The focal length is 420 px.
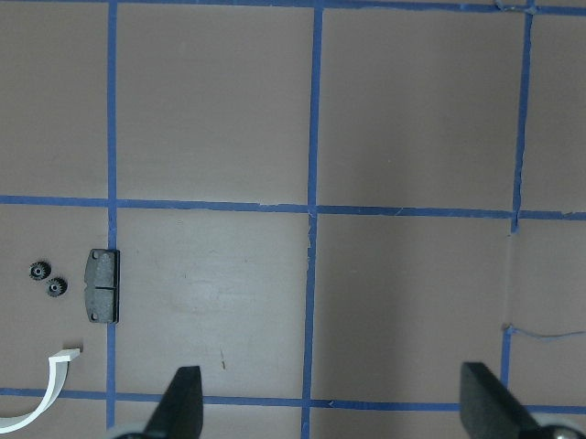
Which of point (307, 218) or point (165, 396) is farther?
point (307, 218)

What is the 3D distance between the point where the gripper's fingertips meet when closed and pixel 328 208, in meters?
0.36

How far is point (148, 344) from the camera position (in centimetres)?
52.1

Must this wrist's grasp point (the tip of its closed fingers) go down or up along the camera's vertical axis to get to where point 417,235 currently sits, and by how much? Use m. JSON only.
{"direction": "up", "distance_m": 0.040}

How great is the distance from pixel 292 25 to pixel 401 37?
0.13 m

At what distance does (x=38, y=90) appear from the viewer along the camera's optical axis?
1.650 feet

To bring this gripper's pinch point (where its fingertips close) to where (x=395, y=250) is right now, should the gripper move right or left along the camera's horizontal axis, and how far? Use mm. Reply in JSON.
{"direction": "right", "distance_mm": 107}

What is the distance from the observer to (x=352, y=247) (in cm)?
51.1

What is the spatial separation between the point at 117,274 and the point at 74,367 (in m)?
0.13

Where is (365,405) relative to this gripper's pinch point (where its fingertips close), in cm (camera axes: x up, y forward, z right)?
(-17.0, 36.3, 7.4)

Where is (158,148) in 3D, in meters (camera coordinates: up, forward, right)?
(0.087, 0.506, -0.163)

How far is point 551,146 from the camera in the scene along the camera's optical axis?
501 millimetres

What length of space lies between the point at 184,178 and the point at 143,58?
14.9cm

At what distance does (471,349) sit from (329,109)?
33.8cm

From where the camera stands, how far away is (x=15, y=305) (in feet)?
1.71

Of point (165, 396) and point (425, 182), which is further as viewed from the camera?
point (425, 182)

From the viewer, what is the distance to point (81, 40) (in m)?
0.50

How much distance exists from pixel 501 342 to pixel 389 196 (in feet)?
0.74

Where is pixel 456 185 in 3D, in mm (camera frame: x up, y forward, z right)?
(43, 505, 191)

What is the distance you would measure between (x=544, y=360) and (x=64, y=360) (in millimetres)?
576

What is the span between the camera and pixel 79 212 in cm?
51.1

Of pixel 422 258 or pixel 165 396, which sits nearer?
pixel 165 396

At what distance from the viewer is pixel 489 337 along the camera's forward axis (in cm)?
51.6

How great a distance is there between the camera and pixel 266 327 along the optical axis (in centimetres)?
51.8

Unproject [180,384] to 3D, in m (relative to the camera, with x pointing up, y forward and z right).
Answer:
(-0.050, 0.130, -0.035)
